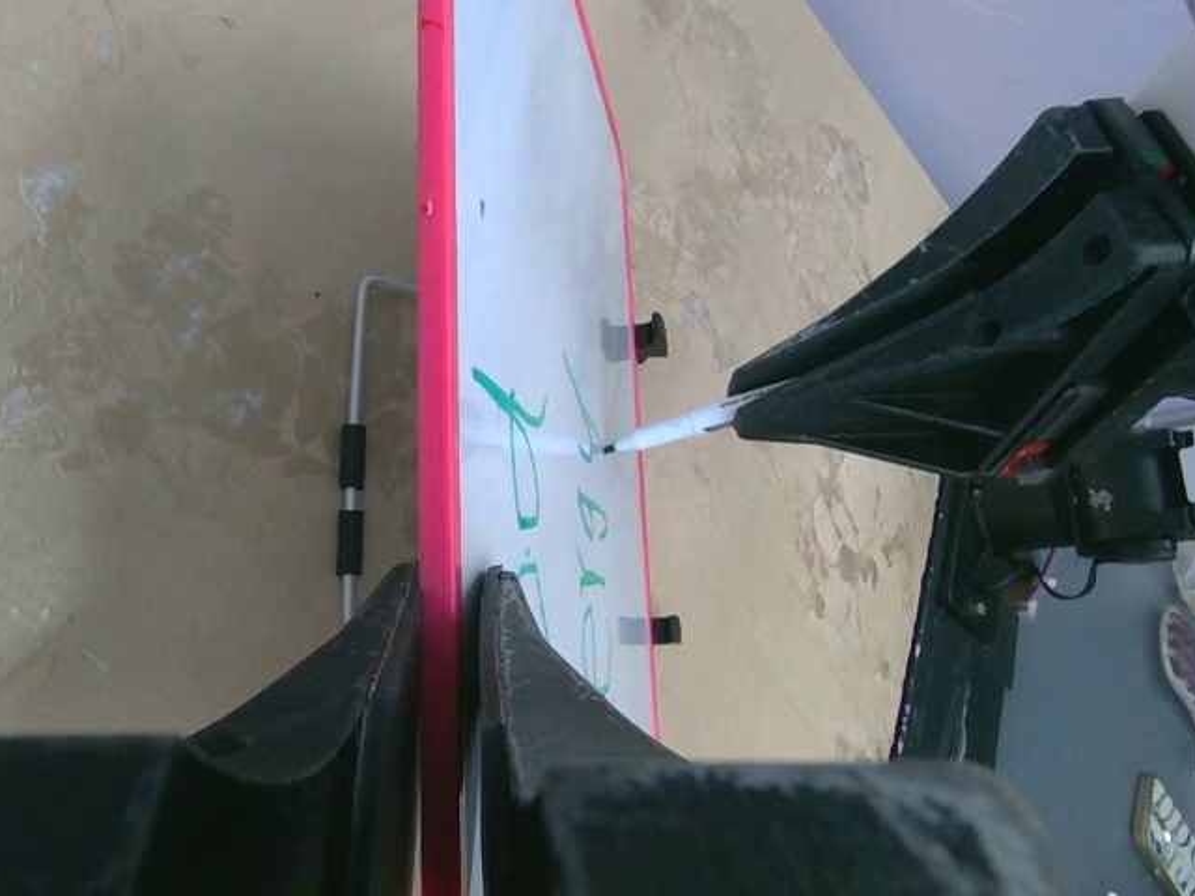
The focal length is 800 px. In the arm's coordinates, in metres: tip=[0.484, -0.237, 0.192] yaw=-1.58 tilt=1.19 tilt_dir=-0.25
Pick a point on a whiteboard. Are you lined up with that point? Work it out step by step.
Whiteboard: pixel (534, 206)
Spot straight below the gripper: (217, 633)
Error right in the image ≈ 0.036 m
Error up in the image ≈ 0.106 m
Image right, in the arm's axes = (cos(yaw), sin(yaw)) = (cos(-1.58), sin(-1.58)) = (-0.009, -1.000)
Image up, in the arm's axes = (-sin(yaw), cos(yaw)) = (1.000, -0.009)
Move = error right × image right + error up × image up = 0.036 × (-0.009, -1.000) + 0.106 × (1.000, -0.009) = (0.106, -0.037) m
Goal = tip + move = (0.484, -0.237) + (0.106, -0.037) = (0.590, -0.274) m
Distance to move = √(0.106² + (-0.037)²) = 0.112 m
Lined up (within 0.02 m)? 0.112 ≥ 0.02, so no
